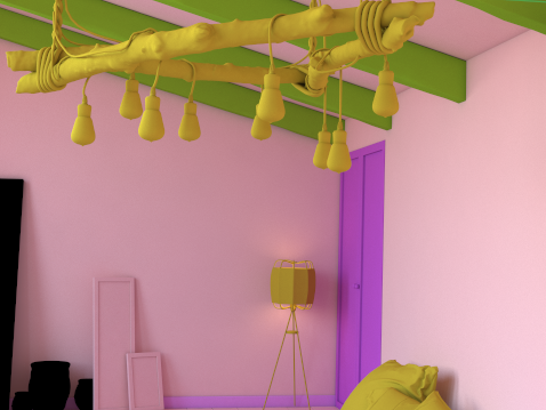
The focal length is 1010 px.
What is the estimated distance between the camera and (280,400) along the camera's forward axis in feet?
33.9

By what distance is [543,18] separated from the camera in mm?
4870

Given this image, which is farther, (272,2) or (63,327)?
(63,327)

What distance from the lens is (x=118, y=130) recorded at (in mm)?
10163

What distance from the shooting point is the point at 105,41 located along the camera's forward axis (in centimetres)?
1003

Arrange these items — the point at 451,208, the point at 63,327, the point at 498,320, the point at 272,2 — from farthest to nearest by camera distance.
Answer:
the point at 63,327
the point at 451,208
the point at 272,2
the point at 498,320

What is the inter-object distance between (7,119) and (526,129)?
5794 millimetres

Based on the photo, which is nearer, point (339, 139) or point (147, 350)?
point (339, 139)

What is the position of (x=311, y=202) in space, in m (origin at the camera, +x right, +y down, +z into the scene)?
(0.40, -0.03, 10.47)

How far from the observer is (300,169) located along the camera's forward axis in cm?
1046

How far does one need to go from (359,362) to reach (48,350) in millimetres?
3003

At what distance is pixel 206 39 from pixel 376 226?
561cm

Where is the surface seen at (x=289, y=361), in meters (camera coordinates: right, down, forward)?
(0.17, 1.58, 10.37)

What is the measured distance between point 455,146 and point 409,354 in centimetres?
185

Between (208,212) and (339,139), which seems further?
(208,212)

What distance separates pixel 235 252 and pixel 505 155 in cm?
458

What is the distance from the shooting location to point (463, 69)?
22.6ft

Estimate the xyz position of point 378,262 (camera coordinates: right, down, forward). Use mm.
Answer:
(945, 509, 9038)

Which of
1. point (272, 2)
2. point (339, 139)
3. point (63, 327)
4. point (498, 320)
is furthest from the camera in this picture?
point (63, 327)

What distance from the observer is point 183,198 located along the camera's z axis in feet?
33.6

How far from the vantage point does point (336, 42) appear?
22.2 feet

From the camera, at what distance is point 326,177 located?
10.5 m

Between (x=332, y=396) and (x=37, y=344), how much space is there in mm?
2979
